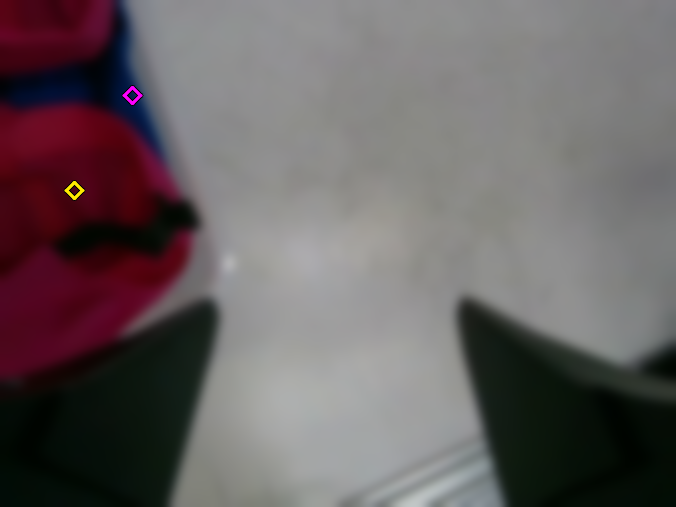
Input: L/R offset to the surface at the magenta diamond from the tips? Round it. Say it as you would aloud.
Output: Left five inches
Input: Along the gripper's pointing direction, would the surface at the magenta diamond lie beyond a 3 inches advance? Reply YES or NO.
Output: YES
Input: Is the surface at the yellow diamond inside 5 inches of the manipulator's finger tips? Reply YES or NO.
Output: NO
